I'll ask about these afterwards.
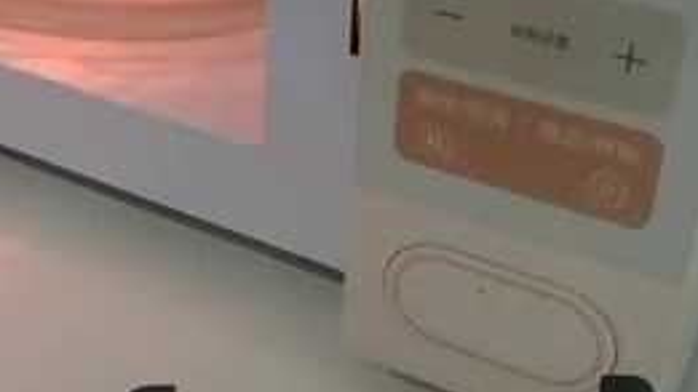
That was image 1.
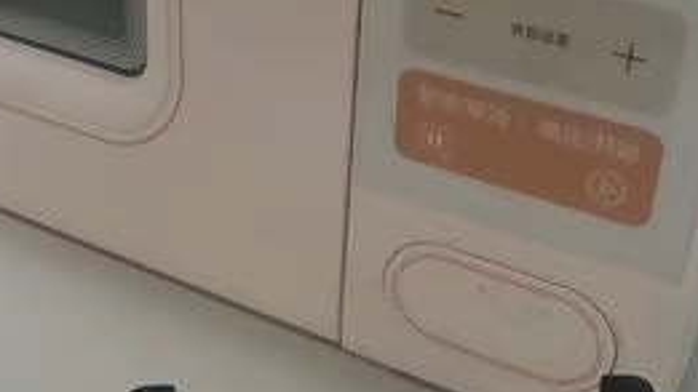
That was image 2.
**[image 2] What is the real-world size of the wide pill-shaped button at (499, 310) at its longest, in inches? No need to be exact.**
2 inches

